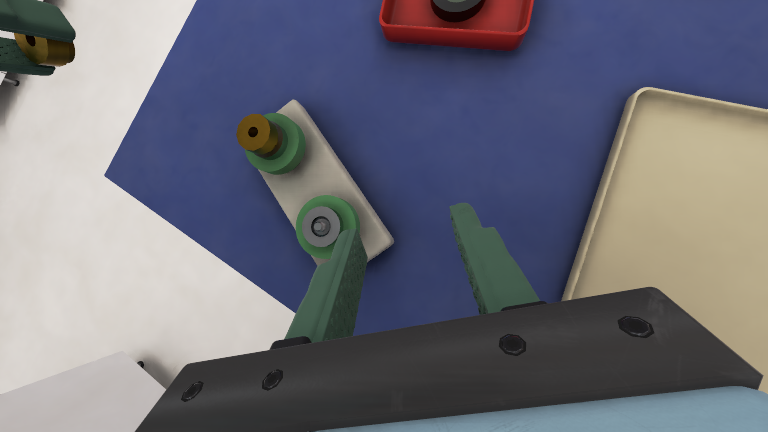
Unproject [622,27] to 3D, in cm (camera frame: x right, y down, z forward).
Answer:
(20.5, -16.2, 24.4)

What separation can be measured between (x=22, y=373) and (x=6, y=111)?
1.49 m

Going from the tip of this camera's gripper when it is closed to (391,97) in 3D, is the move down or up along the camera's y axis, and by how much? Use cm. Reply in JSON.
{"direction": "up", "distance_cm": 12.5}

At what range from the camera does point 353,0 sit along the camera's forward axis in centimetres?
29.5

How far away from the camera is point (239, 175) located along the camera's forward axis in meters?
0.31

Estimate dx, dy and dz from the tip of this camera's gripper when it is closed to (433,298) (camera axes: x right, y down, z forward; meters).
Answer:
(0.033, 0.066, 0.107)

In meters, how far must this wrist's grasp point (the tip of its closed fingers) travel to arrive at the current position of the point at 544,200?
0.16

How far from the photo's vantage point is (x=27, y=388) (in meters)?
0.98

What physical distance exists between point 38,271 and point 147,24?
145.2cm

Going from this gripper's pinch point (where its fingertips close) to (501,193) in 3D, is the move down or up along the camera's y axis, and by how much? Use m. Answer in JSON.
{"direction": "up", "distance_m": 0.029}

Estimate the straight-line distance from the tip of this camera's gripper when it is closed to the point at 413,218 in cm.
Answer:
11.7

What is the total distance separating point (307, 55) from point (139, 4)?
6.550 ft

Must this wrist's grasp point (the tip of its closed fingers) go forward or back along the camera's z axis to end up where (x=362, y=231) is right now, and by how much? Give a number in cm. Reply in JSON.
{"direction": "forward", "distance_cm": 9.9}

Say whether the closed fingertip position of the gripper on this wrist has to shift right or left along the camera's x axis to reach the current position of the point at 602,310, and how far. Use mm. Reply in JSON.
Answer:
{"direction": "right", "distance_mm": 30}

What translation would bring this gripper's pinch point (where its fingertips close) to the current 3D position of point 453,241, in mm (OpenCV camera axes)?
(51, 14, 107)

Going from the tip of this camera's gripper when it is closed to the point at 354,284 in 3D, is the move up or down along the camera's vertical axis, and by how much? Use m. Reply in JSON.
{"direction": "down", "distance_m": 0.022}

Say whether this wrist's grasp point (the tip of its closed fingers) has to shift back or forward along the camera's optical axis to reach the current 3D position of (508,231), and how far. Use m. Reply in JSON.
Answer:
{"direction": "forward", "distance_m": 0.098}

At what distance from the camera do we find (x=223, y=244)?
0.30 metres

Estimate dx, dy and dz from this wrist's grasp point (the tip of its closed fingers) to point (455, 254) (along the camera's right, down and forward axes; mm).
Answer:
(53, 26, 106)

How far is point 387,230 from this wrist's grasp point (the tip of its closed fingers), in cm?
11.2
